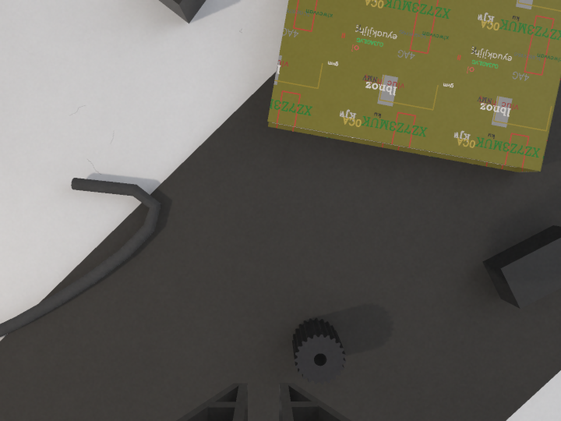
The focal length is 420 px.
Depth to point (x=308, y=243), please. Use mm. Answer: about 202 millimeters
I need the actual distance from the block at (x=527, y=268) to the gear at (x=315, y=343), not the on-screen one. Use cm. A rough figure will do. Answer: about 10 centimeters
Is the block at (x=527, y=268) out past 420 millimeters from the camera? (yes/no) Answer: no
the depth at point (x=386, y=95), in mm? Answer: about 181 millimeters
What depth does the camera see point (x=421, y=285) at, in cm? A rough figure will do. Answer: about 20 centimeters
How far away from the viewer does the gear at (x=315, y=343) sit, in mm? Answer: about 183 millimeters
